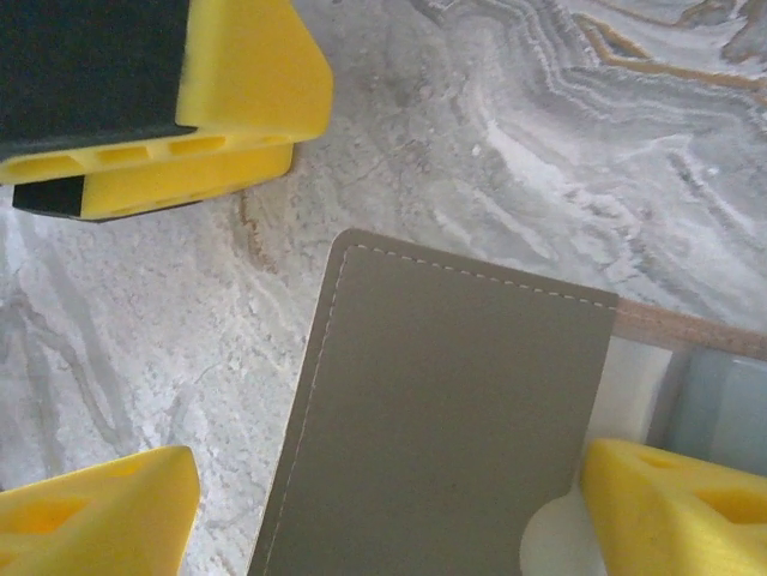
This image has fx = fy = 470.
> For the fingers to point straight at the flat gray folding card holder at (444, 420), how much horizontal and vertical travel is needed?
Right 0.4 in and up 0.4 in.
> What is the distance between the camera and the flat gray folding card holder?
About 3.6 in.
